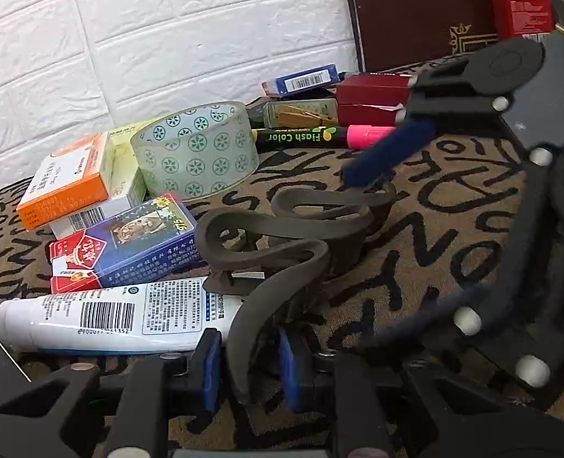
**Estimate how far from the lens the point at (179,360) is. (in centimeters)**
~10 cm

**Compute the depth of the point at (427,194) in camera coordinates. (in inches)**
~9 in

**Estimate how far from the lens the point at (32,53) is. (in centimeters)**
~34 cm

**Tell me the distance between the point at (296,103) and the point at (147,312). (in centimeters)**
~22 cm

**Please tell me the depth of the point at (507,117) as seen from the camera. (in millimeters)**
~148 mm

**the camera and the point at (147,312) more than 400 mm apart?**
nope

